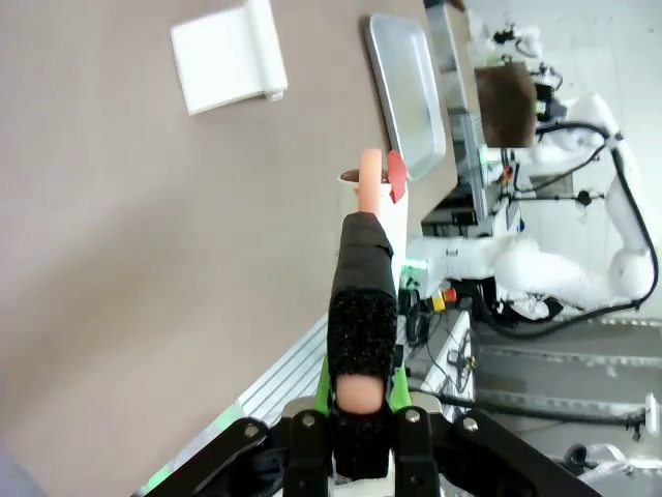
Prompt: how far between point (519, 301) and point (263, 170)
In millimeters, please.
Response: 2354

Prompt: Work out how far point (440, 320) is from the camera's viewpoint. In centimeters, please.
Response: 132.3

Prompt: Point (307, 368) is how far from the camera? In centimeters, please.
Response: 77.4

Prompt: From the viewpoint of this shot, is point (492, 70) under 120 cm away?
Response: yes

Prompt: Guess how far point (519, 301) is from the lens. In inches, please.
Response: 92.0

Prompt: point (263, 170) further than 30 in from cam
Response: no

